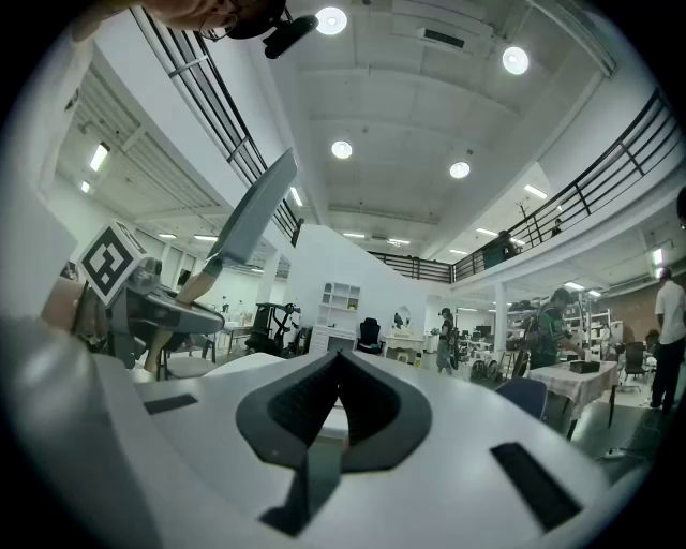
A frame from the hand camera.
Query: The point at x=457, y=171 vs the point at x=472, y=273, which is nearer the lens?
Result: The point at x=457, y=171.
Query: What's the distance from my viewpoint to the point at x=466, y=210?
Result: 4.61 m.
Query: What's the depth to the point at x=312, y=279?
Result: 4.31 m.
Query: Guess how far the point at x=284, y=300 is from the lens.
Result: 4.13 m.
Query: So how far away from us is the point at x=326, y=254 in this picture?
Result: 4.52 m.
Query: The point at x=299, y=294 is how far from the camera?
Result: 4.19 m.
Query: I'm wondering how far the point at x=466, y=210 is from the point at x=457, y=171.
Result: 2.08 m.
